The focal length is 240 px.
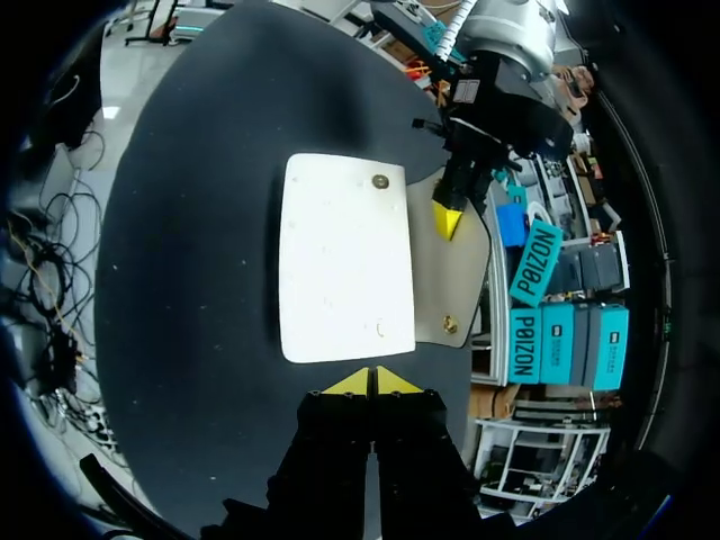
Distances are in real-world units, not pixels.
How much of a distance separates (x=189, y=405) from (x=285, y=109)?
0.372 m

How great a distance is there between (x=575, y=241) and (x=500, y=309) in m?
1.425

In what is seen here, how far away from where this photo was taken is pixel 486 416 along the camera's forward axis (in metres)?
0.883

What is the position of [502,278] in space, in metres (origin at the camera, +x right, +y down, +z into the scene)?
(0.556, -0.002, 0.915)

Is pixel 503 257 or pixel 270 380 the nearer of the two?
pixel 270 380

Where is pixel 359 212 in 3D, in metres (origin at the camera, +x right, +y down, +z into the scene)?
(-0.013, -0.065, 0.227)

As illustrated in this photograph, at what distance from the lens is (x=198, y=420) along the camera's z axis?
6.05 inches

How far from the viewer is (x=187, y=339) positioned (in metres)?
0.164

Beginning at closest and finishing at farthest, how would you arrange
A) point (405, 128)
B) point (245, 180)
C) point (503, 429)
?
point (245, 180)
point (405, 128)
point (503, 429)

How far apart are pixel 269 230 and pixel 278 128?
0.465ft

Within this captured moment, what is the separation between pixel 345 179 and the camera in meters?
0.225

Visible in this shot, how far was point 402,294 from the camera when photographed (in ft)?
0.765

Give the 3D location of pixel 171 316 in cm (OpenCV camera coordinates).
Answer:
(-18.2, 3.4, 15.6)

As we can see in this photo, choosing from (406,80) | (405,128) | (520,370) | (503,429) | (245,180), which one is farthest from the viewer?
(503,429)

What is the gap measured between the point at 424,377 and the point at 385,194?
32.9cm

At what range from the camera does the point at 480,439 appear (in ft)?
7.671

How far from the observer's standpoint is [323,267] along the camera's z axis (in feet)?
0.688

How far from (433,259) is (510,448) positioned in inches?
126.74

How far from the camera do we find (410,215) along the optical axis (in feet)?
0.910

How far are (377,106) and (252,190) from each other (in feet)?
1.107

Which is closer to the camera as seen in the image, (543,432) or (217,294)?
(217,294)

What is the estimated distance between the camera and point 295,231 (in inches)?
8.04

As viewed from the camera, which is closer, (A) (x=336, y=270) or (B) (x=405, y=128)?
(A) (x=336, y=270)
